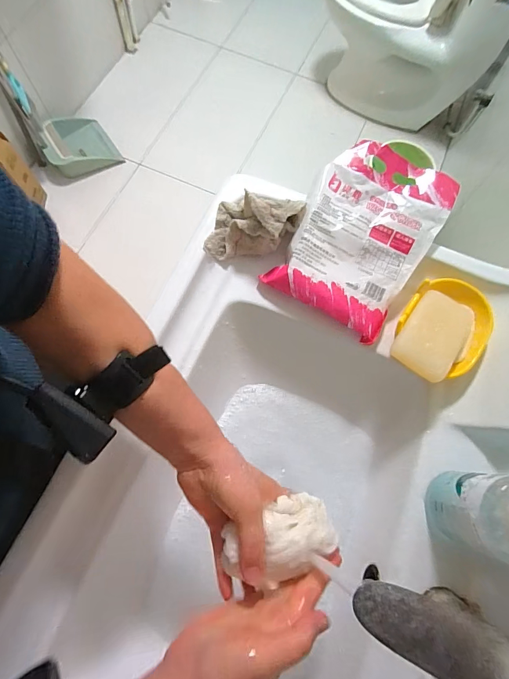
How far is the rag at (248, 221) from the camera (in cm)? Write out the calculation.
Endpoints: (204, 249), (305, 202)
Actual size ≈ 14.3 cm
Apparent size = sqrt((305 - 204)^2 + (249 - 202)^2) = 111 px
Focal length ≈ 360 px
Depth = focal length * actual size / apparent size = 360 * 14.3 / 111 = 46.4 cm
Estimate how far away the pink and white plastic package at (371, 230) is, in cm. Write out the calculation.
Endpoints: (406, 159), (317, 310)
Actual size ≈ 22.9 cm
Apparent size = sqrt((406 - 317)^2 + (310 - 159)^2) = 175 px
Depth = focal length * actual size / apparent size = 360 * 22.9 / 175 = 47.1 cm
